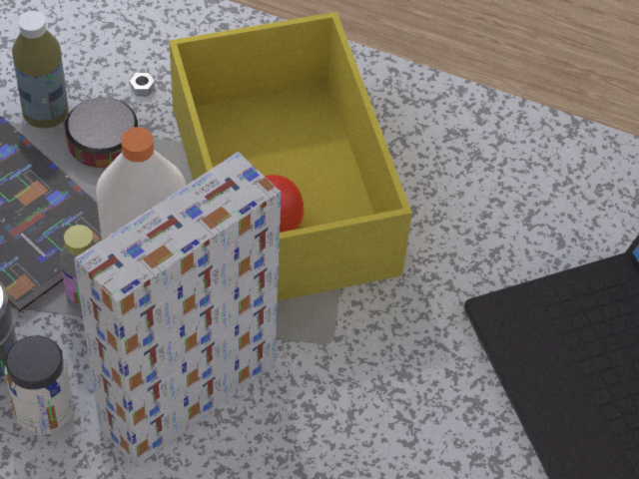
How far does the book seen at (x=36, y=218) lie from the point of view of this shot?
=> 1.8 metres
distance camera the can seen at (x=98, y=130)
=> 1.9 metres
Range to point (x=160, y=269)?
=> 1.4 metres
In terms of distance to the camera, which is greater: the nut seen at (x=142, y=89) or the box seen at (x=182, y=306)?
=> The nut
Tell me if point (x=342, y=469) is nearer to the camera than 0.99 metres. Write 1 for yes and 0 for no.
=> 0
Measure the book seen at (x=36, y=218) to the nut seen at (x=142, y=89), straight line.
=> 0.2 metres
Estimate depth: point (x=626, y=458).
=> 1.7 metres
